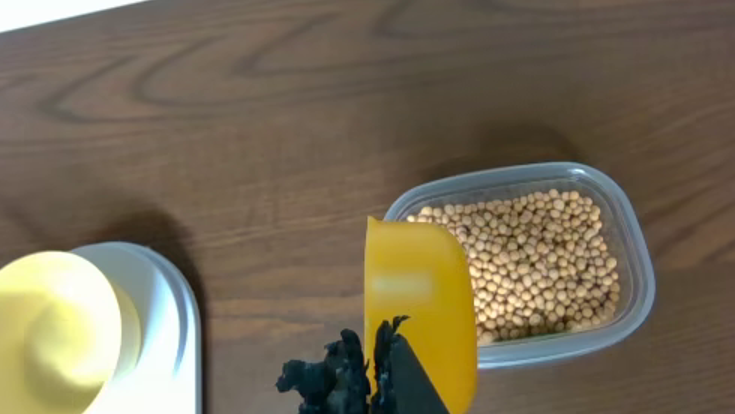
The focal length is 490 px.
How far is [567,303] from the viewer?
31.0cm

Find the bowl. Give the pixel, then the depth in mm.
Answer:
[38, 350], 345 mm

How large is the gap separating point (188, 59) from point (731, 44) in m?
0.480

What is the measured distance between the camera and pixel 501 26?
44.0cm

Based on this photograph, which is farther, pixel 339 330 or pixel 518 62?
pixel 518 62

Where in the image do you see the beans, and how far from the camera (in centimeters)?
[539,261], 32.1 centimeters

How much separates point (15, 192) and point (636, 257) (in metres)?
0.505

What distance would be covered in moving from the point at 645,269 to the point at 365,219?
0.650 feet

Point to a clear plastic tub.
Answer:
(638,261)

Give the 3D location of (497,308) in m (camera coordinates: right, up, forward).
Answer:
(0.083, -0.065, 0.314)

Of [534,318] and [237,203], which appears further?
[237,203]

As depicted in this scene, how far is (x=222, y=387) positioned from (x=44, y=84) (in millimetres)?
347

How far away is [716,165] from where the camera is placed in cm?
38.0

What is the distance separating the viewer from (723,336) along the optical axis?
34.3 cm

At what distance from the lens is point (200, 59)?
1.506 ft

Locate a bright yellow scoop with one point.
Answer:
(422, 305)

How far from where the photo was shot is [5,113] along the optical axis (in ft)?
1.512

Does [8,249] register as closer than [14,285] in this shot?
No

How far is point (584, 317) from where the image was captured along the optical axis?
1.002 feet

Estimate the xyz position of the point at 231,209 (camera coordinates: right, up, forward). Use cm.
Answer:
(-11.5, -0.2, 40.9)

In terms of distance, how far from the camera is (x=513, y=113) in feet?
1.351
